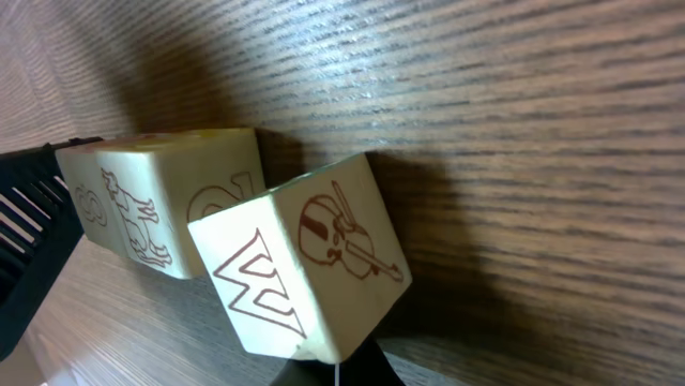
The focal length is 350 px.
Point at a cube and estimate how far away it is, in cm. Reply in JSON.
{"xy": [303, 257], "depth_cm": 5.7}
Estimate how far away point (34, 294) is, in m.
0.119
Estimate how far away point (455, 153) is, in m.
0.065
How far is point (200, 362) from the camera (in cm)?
17.2
